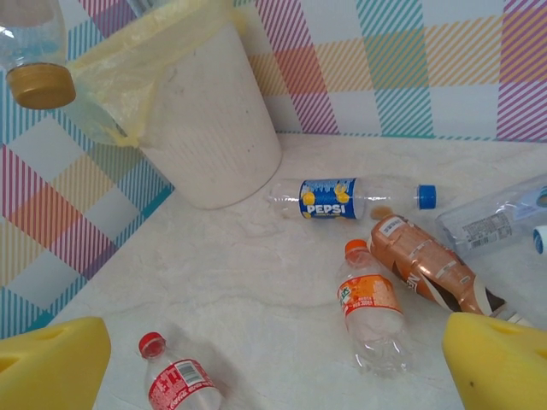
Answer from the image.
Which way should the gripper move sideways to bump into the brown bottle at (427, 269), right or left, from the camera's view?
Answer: Right
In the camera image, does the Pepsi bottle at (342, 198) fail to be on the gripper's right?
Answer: No
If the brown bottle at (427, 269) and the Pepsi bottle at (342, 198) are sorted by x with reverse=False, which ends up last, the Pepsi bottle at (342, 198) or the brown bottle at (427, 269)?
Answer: The brown bottle
